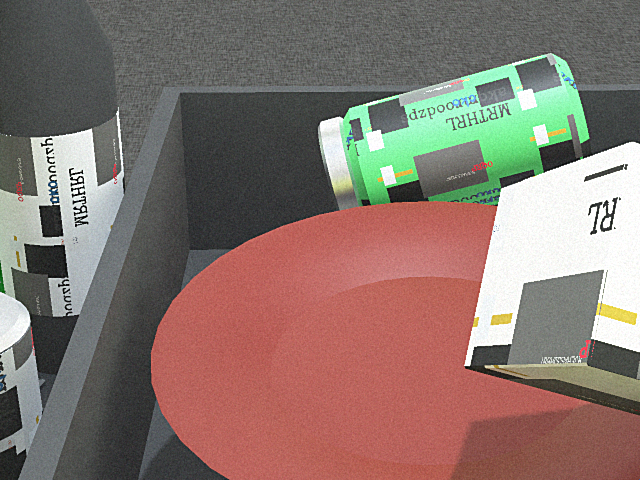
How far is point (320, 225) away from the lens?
0.621 metres

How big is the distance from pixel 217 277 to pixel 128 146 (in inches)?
108.54

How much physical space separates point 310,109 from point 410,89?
0.223ft

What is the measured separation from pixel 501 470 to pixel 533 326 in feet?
0.309

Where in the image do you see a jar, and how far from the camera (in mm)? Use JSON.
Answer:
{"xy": [457, 137], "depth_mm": 639}

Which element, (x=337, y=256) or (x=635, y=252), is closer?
(x=635, y=252)

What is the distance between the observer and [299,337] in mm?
556

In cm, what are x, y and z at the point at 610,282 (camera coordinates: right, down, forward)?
(8.9, 1.3, 35.6)

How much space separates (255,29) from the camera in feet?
14.131

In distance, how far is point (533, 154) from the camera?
638 mm

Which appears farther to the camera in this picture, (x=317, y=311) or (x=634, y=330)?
(x=317, y=311)

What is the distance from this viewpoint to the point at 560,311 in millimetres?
377

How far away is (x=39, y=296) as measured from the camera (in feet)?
2.182

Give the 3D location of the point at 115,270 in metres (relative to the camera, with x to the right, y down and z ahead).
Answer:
(-0.096, 0.014, 0.549)

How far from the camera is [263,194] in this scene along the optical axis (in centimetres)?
80.6

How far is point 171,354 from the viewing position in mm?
527

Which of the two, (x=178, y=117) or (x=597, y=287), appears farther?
(x=178, y=117)

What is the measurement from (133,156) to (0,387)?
276.2 cm
